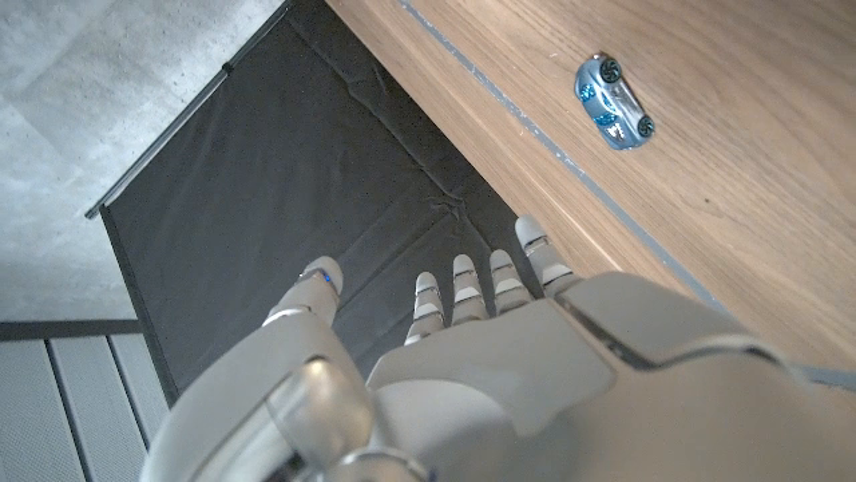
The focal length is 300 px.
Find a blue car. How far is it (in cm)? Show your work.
Location: (614, 102)
Edges: (586, 60), (637, 146)
Apparent size = √((637 − 586)² + (146 − 60)²) = 100 px
True size ≈ 7.1 cm
Distance = focal length × true size / apparent size = 300 × 7.1 / 100 = 21.3 cm
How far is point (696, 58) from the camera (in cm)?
17.1
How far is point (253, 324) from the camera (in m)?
0.692
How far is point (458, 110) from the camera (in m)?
0.528
